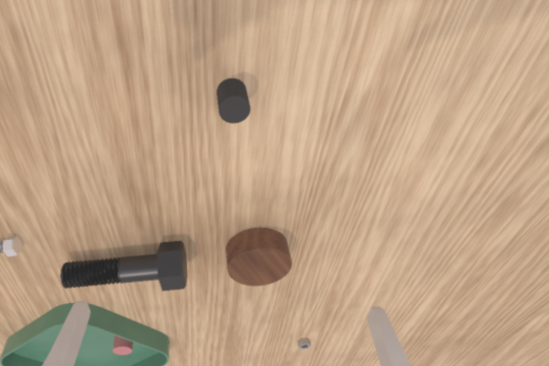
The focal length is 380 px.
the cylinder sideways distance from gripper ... 0.9 in right
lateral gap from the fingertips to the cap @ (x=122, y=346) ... 4.0 in left
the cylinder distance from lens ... 10.9 in
